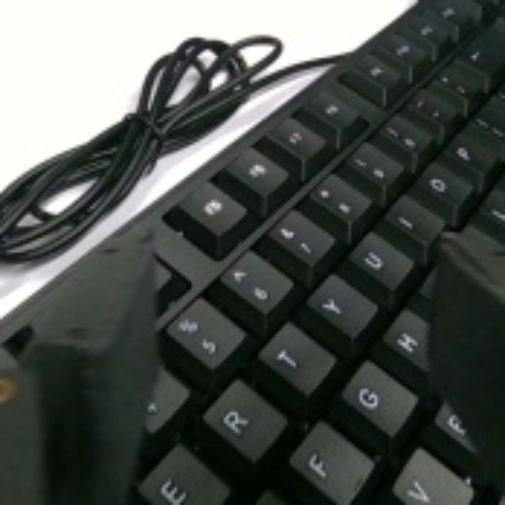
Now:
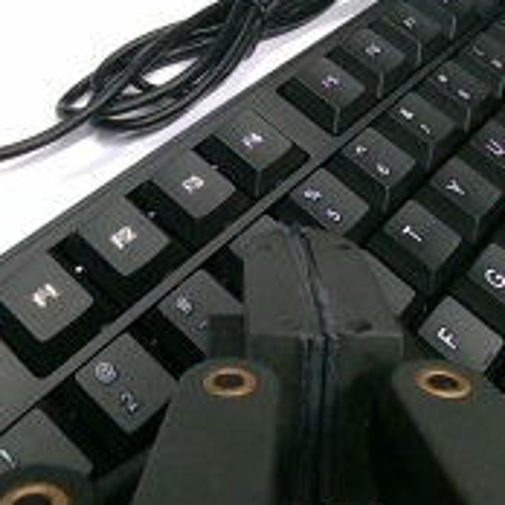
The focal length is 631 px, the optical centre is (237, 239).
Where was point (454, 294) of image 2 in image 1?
[327, 418]
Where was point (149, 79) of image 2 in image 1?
[46, 208]
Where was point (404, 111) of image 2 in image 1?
[285, 231]
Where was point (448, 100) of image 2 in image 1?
[329, 215]
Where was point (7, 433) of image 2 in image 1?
out of view
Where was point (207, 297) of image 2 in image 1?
hidden
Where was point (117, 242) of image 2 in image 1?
out of view
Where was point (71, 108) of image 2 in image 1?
out of view
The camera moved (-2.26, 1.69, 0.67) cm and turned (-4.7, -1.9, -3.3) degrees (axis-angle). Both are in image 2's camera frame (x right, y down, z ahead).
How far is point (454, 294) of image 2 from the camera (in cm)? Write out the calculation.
Same point in image 1: (327, 418)
Lens distortion: small
With the camera's turn undone = (327, 418) rotated by (4.7, 1.9, 3.3) degrees = (338, 369)
Parallax in x = 338 - 454 = -116 px
Pixels from centre = 338 - 237 = 101 px
Depth = (focal length * move right - pixels from centre * move ahead) / parallax = (631 * (-2.26) - 101 * 0.67) / (-116) = (-1426.06 - 67.67) / (-116) = -1493.73 / (-116) = 12.9 cm
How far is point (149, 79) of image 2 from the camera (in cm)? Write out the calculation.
Same point in image 1: (46, 208)
Lens distortion: small
With the camera's turn undone = (46, 208) rotated by (4.7, 1.9, 3.3) degrees = (71, 146)
Parallax in x = 71 - 149 = -78 px
Pixels from centre = 71 - 237 = -166 px
Depth = (focal length * move right - pixels from centre * move ahead) / parallax = (631 * (-2.26) - (-166) * 0.67) / (-78) = (-1426.06 - (-111.22)) / (-78) = -1314.84 / (-78) = 16.9 cm
